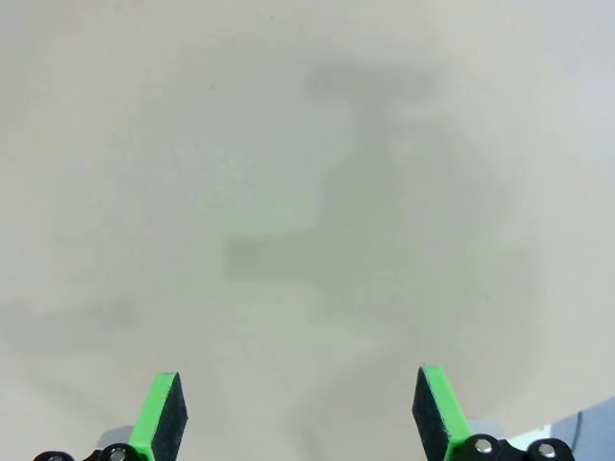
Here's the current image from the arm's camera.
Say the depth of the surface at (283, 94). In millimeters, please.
About 270 millimeters from the camera.
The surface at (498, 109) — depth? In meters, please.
Its depth is about 0.278 meters.
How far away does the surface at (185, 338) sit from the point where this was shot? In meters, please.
The depth is 0.300 meters.
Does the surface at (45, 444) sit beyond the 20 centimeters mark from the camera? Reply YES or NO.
YES
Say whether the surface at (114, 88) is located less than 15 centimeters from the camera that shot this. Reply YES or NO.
NO
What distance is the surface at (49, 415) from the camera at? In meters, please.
That's 0.311 meters.
